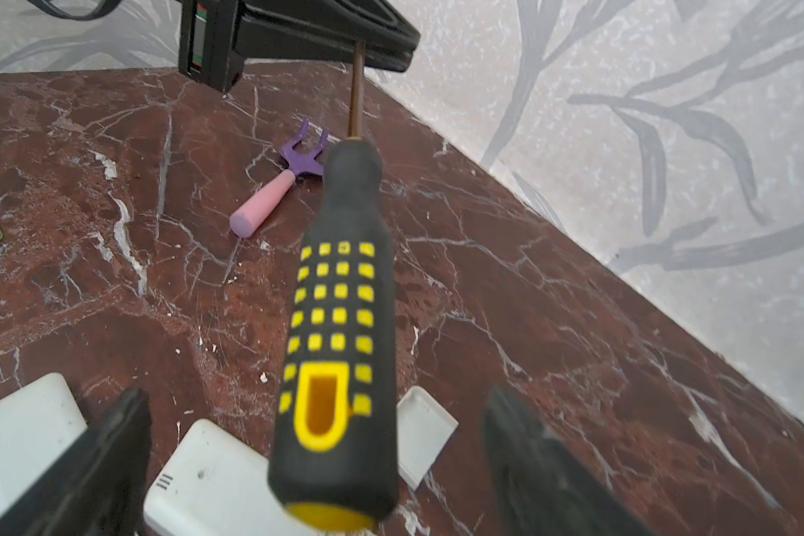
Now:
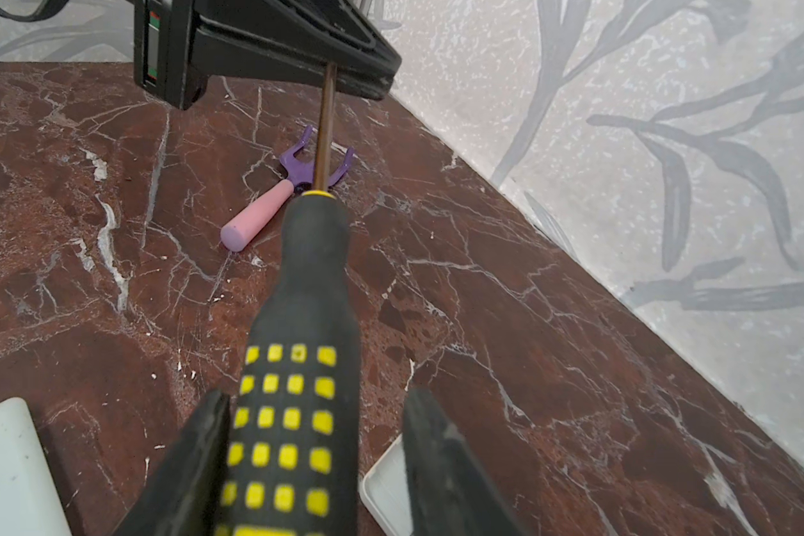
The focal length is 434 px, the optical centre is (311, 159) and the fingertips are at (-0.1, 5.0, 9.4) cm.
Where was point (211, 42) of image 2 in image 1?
[254, 28]
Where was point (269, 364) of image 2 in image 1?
[320, 257]
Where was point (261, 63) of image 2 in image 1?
[298, 45]
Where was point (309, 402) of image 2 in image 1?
[354, 279]
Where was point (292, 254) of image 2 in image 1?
[334, 182]
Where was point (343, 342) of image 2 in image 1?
[379, 241]
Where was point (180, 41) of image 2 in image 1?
[226, 30]
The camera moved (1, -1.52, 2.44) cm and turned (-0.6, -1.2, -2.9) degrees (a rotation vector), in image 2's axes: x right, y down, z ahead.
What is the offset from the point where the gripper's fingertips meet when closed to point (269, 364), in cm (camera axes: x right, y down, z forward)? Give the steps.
Match in image 1: (320, 257)
Lens distortion: small
With the camera's turn undone = (320, 257) rotated by (0.6, 1.2, 2.9) degrees = (324, 253)
Disparity in y = 253 - 364 = -111 px
Pixels from centre = 253 - 159 = 94 px
Depth = (focal length * move down - pixels from centre * move ahead) / disparity = (434 * (-1.52) - 94 * 2.44) / (-111) = (-659.68 - 229.36) / (-111) = -889.04 / (-111) = 8.0 cm
Right of the camera: about -0.8 cm
Down from the camera: about 3.5 cm
From the fingertips = (right, down, depth) - fingertips = (-0.8, 3.5, 8.0) - (-0.1, 5.0, 9.4) = (-0.7, -1.5, -1.4) cm
Is that point where the fingertips would close? no
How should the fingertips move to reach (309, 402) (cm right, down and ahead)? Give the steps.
Match in image 1: (354, 279)
Lens distortion: small
With the camera's turn undone = (354, 279) rotated by (0.6, 1.2, 2.9) degrees = (357, 277)
Disparity in y = 277 - 402 = -125 px
Pixels from centre = 277 - 159 = 118 px
Depth = (focal length * move down - pixels from centre * move ahead) / disparity = (434 * (-1.52) - 118 * 2.44) / (-125) = (-659.68 - 287.92) / (-125) = -947.6 / (-125) = 7.6 cm
Right of the camera: about 0.0 cm
Down from the camera: about 4.0 cm
From the fingertips = (right, down, depth) - fingertips = (0.0, 4.0, 7.6) - (-0.1, 5.0, 9.4) = (0.1, -1.0, -1.8) cm
Is that point where the fingertips would close? maybe
